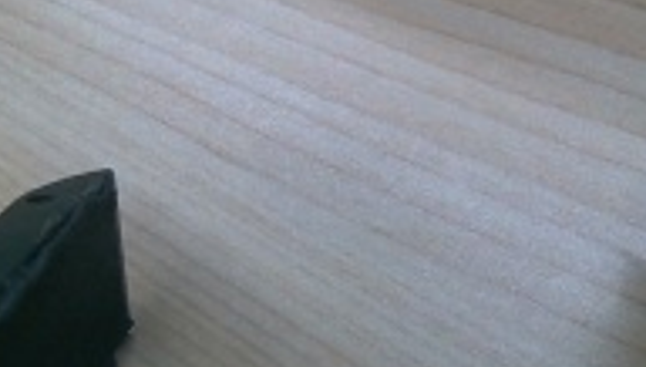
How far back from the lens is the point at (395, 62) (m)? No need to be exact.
0.12 metres.
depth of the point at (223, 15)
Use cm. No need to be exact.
13 centimetres.
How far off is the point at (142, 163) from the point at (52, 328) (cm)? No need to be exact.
5 centimetres.
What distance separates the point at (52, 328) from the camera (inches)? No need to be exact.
3 inches.
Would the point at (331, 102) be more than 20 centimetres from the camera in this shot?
No.
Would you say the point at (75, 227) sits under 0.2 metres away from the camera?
Yes.
